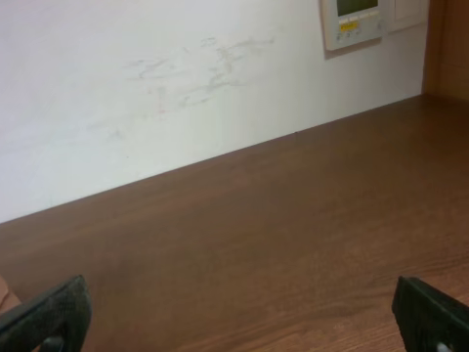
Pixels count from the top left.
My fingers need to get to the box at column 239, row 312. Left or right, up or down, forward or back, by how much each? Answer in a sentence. To bring the fingertips to the box at column 239, row 312, the gripper must move 1 cm left, 17 cm down and 15 cm forward.
